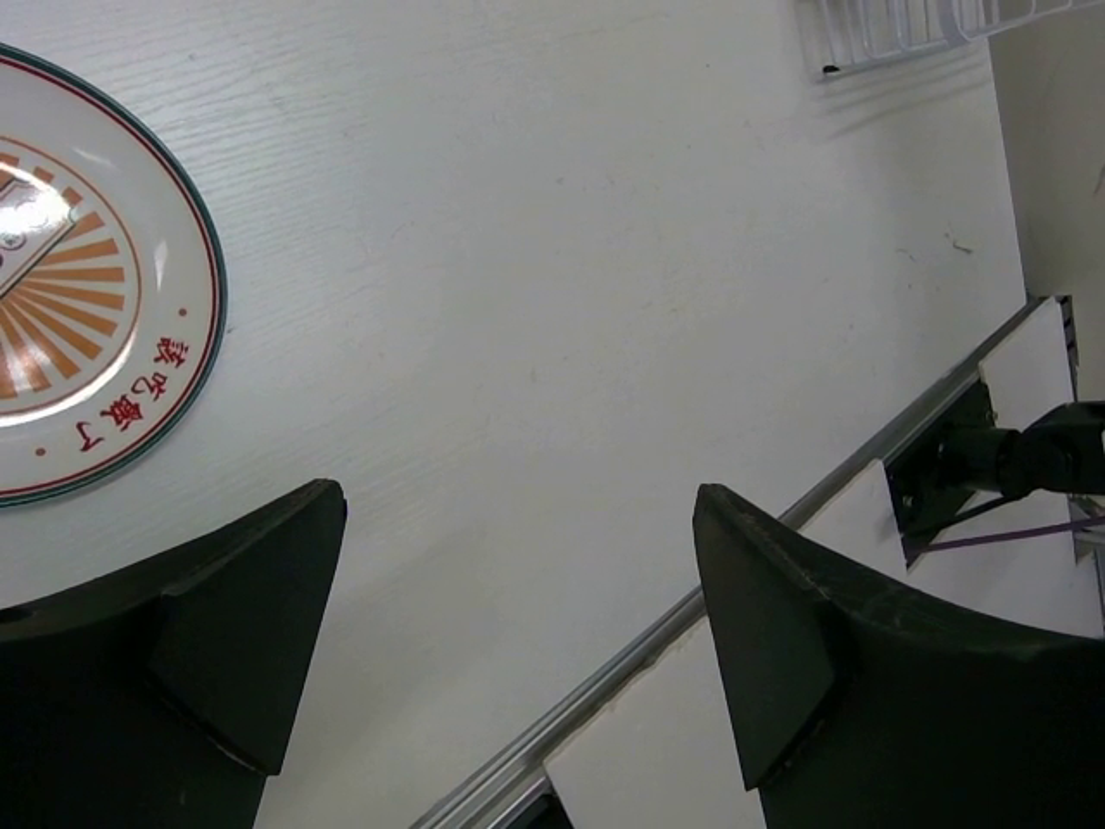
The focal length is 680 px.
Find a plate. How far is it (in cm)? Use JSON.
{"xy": [113, 275], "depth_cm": 29.2}
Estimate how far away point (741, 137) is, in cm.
50.1
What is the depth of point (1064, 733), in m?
0.047
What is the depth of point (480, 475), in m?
0.400
